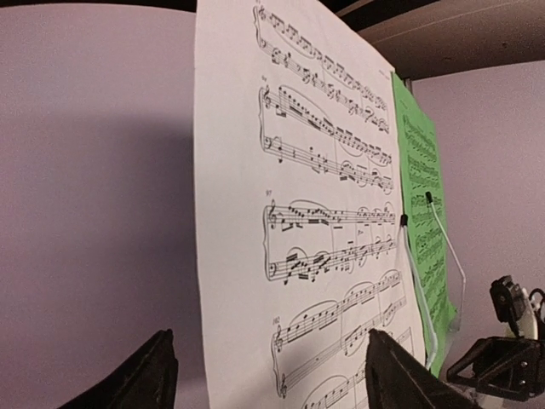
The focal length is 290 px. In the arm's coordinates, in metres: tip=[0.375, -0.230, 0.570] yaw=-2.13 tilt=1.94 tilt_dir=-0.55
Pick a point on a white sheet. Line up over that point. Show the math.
White sheet: pixel (303, 266)
Where the gripper would land: (270, 347)
Error right in the image ≈ 0.012 m
Error up in the image ≈ 0.022 m
Image right, in the arm's axes = (cos(yaw), sin(yaw)) = (cos(-2.13), sin(-2.13)) = (-0.531, -0.848)
Image up, in the arm's axes = (-sin(yaw), cos(yaw)) = (0.848, -0.531)
Move = error right × image right + error up × image up = 0.012 × (-0.531, -0.848) + 0.022 × (0.848, -0.531) = (0.012, -0.022) m
Goal = tip + move = (0.375, -0.230) + (0.012, -0.022) = (0.387, -0.252) m
Distance to move = √(0.012² + (-0.022)²) = 0.025 m
Lined up to begin with (within 0.02 m)? 0.025 ≥ 0.02, so no
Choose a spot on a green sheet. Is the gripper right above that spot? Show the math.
Green sheet: pixel (419, 153)
Where the gripper would land: (270, 347)
Error right in the image ≈ 0.157 m
Error up in the image ≈ 0.196 m
Image right, in the arm's axes = (cos(yaw), sin(yaw)) = (cos(-2.13), sin(-2.13)) = (-0.531, -0.848)
Image up, in the arm's axes = (-sin(yaw), cos(yaw)) = (0.848, -0.531)
Move = error right × image right + error up × image up = 0.157 × (-0.531, -0.848) + 0.196 × (0.848, -0.531) = (0.083, -0.237) m
Goal = tip + move = (0.375, -0.230) + (0.083, -0.237) = (0.458, -0.467) m
Distance to move = √(0.083² + (-0.237)²) = 0.251 m
Lined up (within 0.02 m)? 0.251 ≥ 0.02, so no
